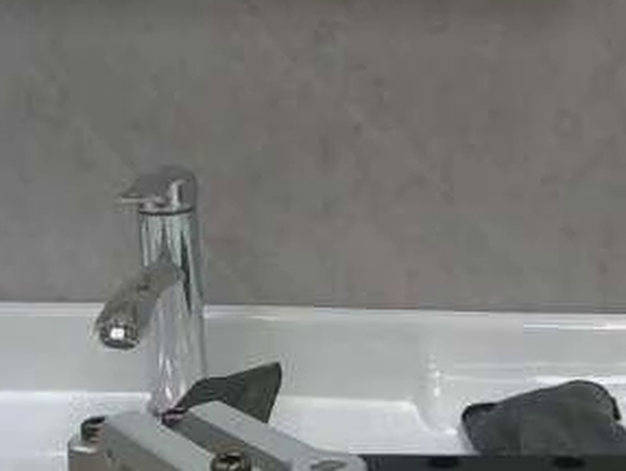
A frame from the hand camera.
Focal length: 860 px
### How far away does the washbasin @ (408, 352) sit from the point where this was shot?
63.7 centimetres

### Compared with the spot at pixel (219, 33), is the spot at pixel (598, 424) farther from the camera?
No

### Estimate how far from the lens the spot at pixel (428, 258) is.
64.9 centimetres

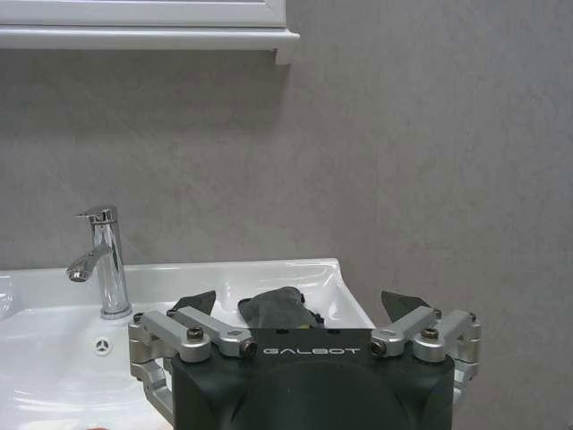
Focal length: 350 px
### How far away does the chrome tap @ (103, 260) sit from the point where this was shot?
53.8 centimetres

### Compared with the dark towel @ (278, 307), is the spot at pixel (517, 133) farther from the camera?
Yes

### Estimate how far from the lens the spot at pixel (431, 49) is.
59.3 centimetres

